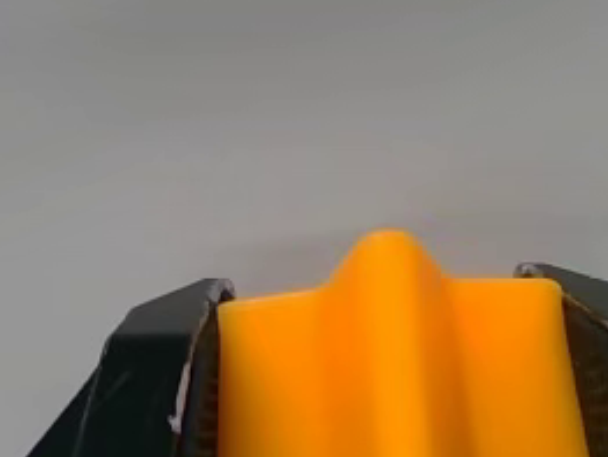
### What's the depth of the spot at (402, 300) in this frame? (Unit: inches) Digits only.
3.0

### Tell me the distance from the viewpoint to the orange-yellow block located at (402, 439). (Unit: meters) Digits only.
0.071

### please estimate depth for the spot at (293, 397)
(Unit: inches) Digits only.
3.1

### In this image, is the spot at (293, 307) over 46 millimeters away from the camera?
Yes

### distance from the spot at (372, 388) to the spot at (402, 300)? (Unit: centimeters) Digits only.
0.8

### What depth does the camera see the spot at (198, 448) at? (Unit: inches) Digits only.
2.8

